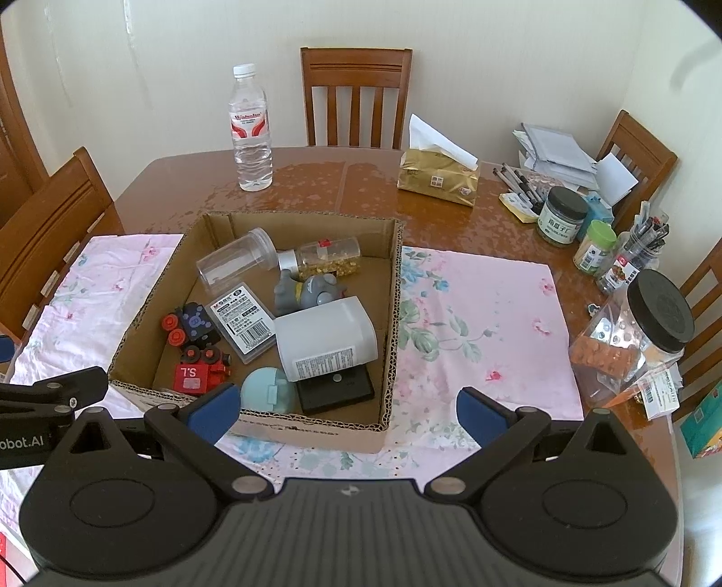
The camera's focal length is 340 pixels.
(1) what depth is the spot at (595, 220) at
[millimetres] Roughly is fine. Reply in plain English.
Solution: 410 mm, roughly.
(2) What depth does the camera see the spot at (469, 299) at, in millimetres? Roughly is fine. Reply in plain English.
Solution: Its depth is about 393 mm.
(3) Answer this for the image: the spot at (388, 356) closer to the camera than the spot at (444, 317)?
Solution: yes
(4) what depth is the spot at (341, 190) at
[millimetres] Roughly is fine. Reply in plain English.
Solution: I'd say 534 mm.
